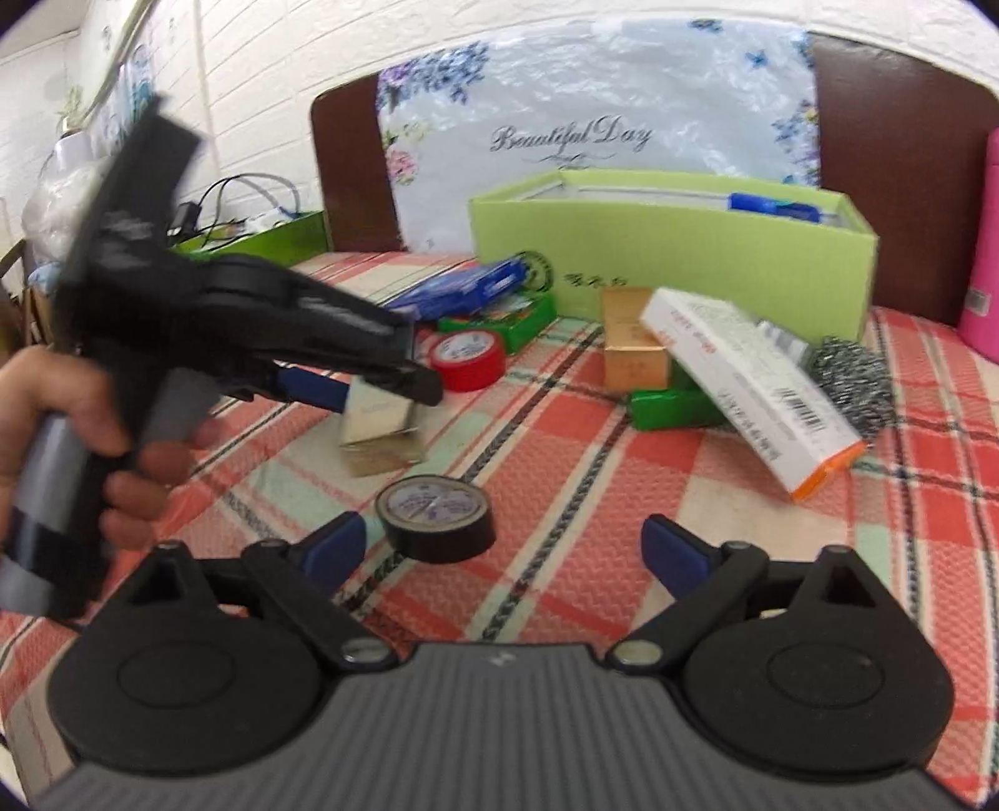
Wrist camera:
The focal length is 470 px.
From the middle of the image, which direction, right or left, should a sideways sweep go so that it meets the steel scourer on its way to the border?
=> Right.
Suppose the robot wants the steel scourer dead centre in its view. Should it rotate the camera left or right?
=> Right.
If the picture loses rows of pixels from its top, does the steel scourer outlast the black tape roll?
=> No.
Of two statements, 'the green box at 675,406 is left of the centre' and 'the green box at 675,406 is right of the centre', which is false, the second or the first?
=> The first.
